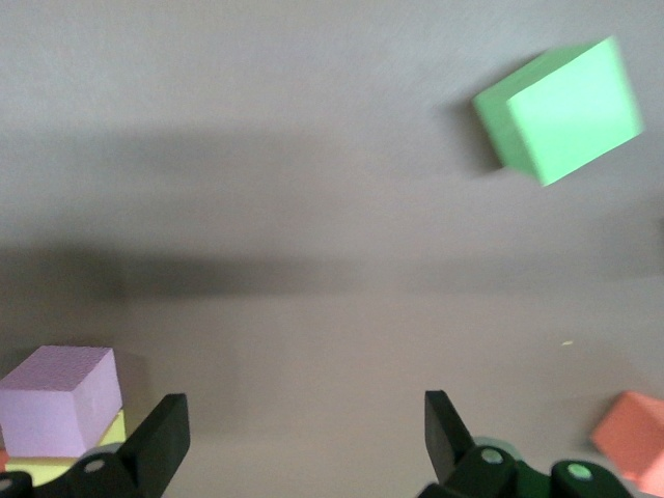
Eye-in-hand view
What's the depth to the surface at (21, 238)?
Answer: roughly 30.5 cm
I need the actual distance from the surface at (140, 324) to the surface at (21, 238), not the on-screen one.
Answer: roughly 11.0 cm
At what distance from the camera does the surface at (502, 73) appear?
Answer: roughly 27.7 cm
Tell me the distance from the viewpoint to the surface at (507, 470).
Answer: roughly 9.8 cm
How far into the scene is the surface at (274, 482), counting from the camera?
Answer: roughly 40.3 cm
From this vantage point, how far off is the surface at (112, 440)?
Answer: roughly 35.3 cm
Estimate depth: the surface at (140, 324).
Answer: roughly 33.5 cm
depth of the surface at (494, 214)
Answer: roughly 31.0 cm
